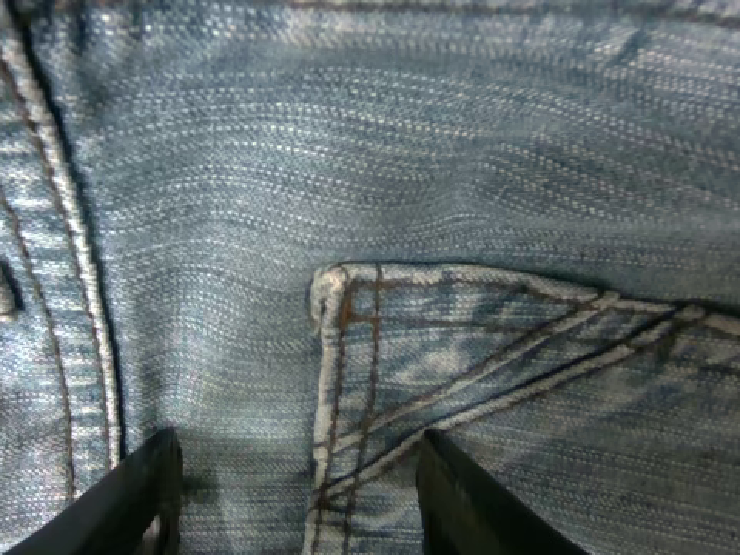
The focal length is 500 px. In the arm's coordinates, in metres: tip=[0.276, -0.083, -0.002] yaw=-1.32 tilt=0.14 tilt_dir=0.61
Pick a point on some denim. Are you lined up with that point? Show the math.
Denim: at (164, 153)
Spot straight below the gripper: (298, 450)
Error right in the picture ≈ -0.023 m
Error up in the picture ≈ 0.056 m
Picture right, in the arm's axes = (cos(yaw), sin(yaw)) = (cos(-1.32), sin(-1.32)) = (0.248, -0.969)
Picture up, in the arm's axes = (-sin(yaw), cos(yaw)) = (0.969, 0.248)
Move = error right * picture right + error up * picture up = -0.023 * (0.248, -0.969) + 0.056 * (0.969, 0.248) = (0.049, 0.036) m
Target = tip + move = (0.276, -0.083) + (0.049, 0.036) = (0.325, -0.047) m
Length of the move = sqrt(0.049^2 + 0.036^2) = 0.061 m
Lined up (within 0.02 m)? 0.061 >= 0.02, so no
